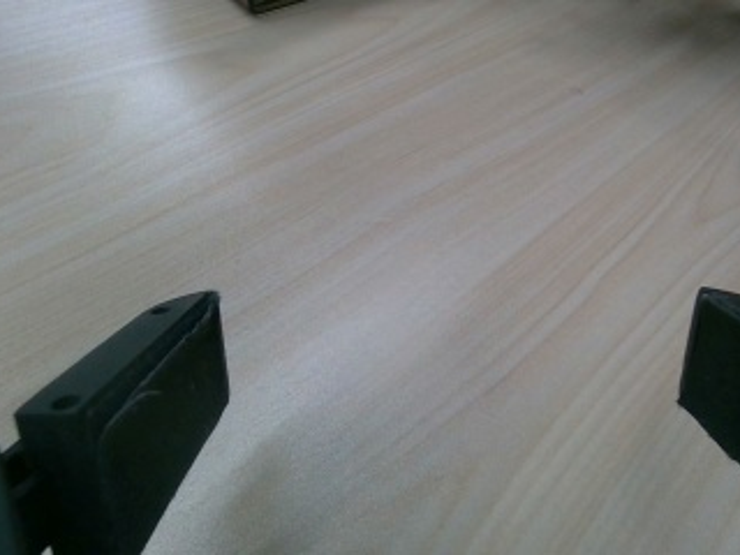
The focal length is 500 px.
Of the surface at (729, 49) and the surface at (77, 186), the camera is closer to the surface at (77, 186).
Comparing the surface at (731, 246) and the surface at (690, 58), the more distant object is the surface at (690, 58).
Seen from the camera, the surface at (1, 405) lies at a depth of 5.2 inches.
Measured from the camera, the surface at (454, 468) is 5.1 inches away.
